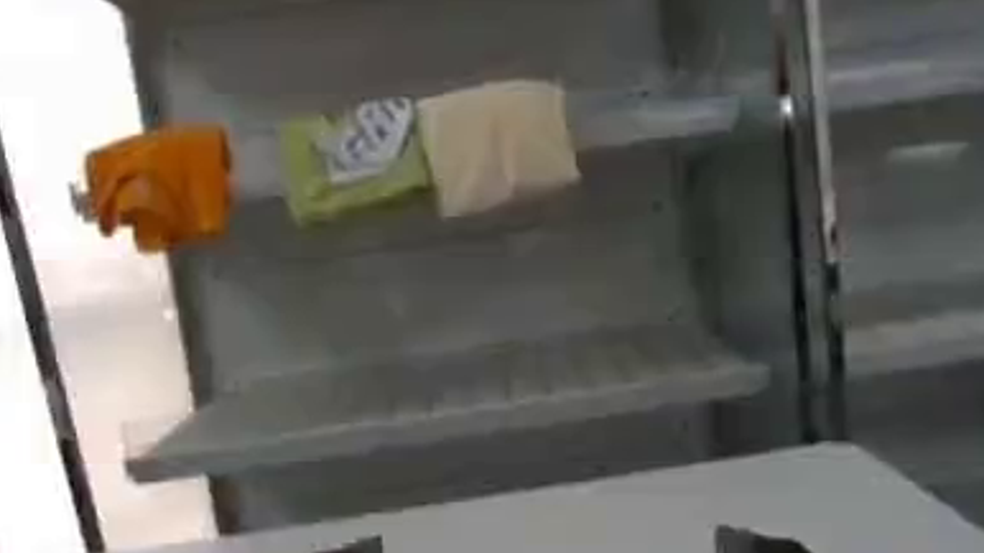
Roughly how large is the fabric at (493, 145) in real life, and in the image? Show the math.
Real span ≈ 18.7 cm
Opposite edges: (428, 162), (566, 127)
Span in the image = √((566 − 428)² + (162 − 127)²) = 142 px
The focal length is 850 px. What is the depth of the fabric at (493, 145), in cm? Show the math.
Distance from the camera = focal length × real span / span in the image = 850 × 18.7 / 142 = 111.9 cm
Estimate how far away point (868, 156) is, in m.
1.496
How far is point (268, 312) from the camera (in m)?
1.517
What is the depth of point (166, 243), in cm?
112.3
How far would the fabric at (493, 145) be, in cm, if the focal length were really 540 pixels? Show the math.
Distance from the camera = focal length × real span / span in the image = 540 × 18.7 / 142 = 71.1 cm
